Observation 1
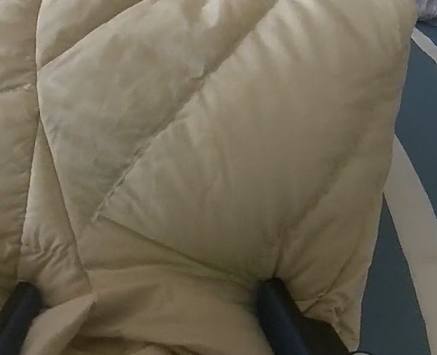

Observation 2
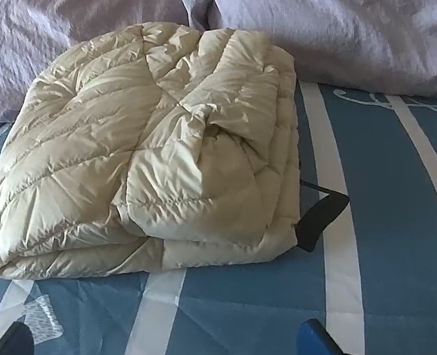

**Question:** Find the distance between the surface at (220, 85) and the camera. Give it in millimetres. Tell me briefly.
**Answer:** About 250 mm.

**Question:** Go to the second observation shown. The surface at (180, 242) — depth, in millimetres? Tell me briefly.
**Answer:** The camera is 209 mm from the surface at (180, 242).

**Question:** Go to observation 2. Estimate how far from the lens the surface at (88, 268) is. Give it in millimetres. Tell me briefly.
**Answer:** 205 mm from the camera.

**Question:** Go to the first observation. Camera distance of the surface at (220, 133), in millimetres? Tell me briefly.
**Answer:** About 90 mm.

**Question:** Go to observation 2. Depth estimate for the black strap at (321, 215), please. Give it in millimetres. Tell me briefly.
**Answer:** Somewhere near 257 mm.

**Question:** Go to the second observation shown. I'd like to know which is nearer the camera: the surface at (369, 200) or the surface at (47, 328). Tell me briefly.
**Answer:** The surface at (47, 328), I think.

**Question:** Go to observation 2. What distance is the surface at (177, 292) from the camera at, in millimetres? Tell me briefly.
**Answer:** That's 213 mm.

